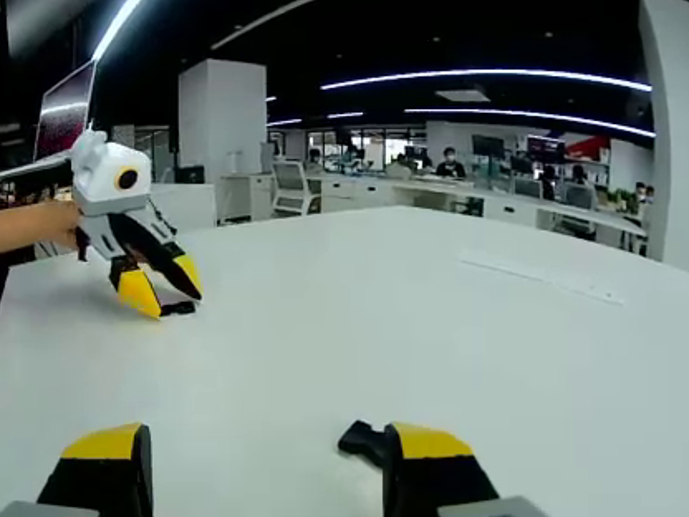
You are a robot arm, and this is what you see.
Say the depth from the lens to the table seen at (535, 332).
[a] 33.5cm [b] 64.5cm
a

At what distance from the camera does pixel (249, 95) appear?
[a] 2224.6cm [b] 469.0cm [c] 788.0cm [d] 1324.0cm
b

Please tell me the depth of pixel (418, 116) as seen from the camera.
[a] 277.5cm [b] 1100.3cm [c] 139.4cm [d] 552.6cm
d

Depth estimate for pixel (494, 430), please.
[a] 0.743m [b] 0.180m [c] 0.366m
b

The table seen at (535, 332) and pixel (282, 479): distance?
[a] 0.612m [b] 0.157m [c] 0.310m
c

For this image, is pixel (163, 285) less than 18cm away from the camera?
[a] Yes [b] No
b

